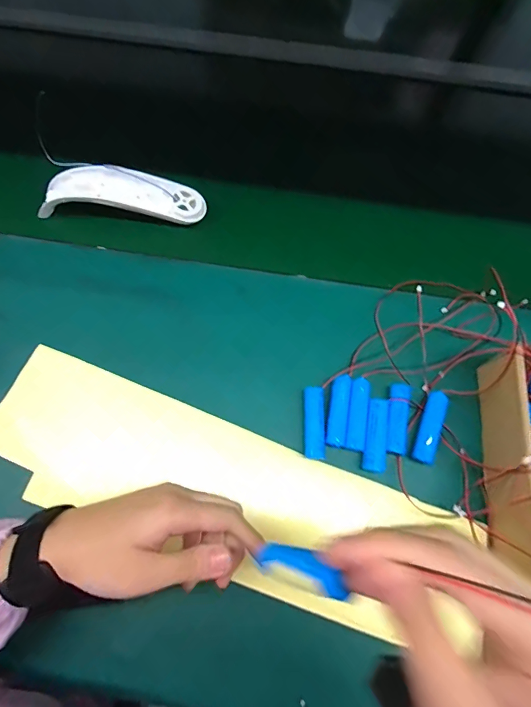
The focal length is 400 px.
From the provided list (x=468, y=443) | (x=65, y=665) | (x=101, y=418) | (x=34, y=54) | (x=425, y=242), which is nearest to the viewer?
(x=65, y=665)

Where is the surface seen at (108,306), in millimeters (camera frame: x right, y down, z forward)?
(-170, -52, 426)

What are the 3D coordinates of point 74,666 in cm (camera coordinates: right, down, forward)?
(-14.7, 23.7, 32.7)

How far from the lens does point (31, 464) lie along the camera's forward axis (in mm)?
615

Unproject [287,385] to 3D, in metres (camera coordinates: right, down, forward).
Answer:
(0.024, 0.034, 0.457)

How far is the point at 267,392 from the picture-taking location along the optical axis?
45.6 cm

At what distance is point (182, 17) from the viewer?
143.4cm

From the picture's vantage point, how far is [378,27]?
1237 mm

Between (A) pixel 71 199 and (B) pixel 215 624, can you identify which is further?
(A) pixel 71 199

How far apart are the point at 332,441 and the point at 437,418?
0.103m

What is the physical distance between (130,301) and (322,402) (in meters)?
0.230

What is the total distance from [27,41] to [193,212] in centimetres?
95.4

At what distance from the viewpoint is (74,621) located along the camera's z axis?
32.8 centimetres

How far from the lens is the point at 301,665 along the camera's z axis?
0.342 metres

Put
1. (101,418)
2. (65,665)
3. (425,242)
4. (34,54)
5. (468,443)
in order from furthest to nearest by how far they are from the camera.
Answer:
(34,54), (101,418), (425,242), (468,443), (65,665)

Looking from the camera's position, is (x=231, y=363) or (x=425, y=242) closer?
(x=231, y=363)

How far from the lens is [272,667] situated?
34.3cm

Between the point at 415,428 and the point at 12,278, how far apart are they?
1.505ft

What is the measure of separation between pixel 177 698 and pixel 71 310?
352 mm

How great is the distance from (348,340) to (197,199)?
0.814 feet

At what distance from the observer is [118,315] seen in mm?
424

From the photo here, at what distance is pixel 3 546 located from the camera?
0.909 ft

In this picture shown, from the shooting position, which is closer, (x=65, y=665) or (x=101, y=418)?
(x=65, y=665)
